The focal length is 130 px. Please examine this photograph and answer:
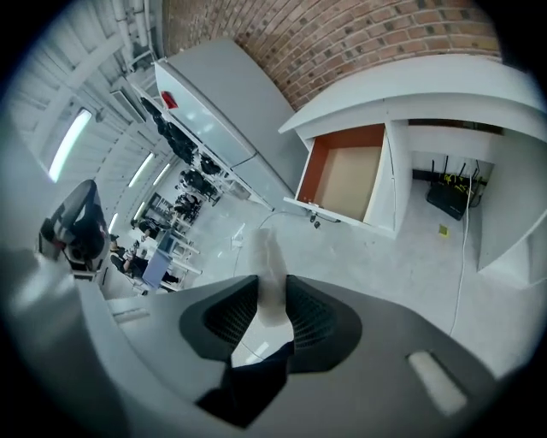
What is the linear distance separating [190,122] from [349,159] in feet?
3.570

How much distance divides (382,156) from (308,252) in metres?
0.784

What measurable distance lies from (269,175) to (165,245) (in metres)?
2.031

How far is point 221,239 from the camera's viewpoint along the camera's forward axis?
2044 mm

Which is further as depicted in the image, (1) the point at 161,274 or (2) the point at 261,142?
(1) the point at 161,274

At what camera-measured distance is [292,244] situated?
3.466 ft

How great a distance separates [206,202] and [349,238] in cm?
598.5

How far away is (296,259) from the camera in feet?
3.112

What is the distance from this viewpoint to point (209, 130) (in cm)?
71.4

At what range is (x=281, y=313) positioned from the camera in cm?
10.0

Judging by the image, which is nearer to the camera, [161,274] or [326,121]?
[326,121]

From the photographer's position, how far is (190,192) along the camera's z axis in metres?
5.309

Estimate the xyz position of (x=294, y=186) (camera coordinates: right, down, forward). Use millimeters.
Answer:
(154, -208, 948)

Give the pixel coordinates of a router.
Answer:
(449,201)

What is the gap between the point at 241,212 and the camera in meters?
2.137

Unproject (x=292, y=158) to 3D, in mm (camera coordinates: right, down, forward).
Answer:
(138, -404, 900)

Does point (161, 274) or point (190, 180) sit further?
point (190, 180)

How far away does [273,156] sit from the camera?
0.804 metres
